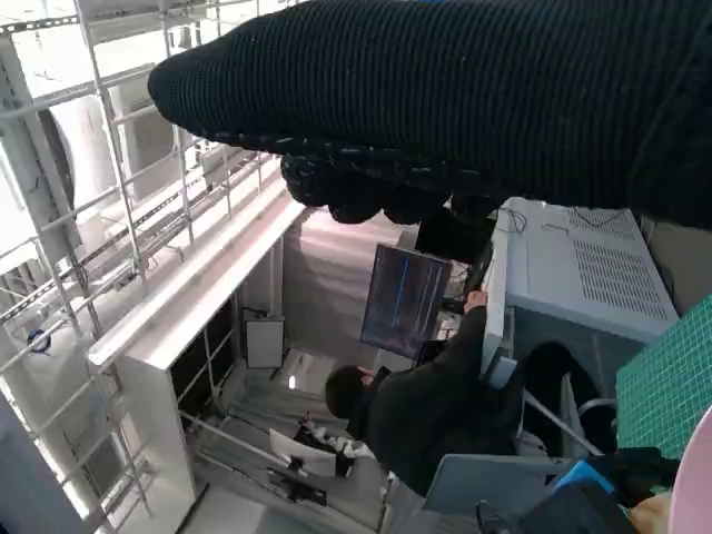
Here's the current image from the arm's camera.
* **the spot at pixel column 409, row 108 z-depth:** 69 millimeters
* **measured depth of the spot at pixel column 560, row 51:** 60 millimeters
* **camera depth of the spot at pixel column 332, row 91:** 72 millimeters
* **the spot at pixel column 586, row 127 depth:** 60 millimeters
